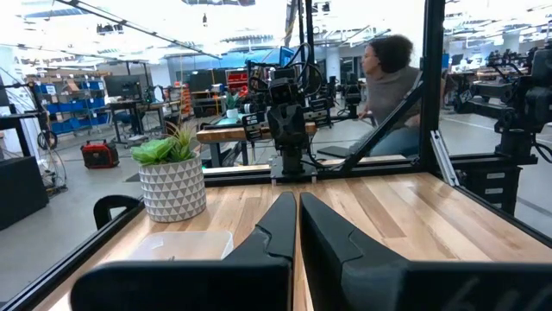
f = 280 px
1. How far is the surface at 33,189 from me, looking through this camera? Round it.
10 feet
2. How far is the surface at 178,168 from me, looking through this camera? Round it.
2 feet
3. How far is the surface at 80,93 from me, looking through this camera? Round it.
16 feet
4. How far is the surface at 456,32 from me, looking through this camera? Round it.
15 feet
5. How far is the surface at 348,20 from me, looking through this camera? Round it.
15 feet
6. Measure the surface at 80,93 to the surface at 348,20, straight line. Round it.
16 feet
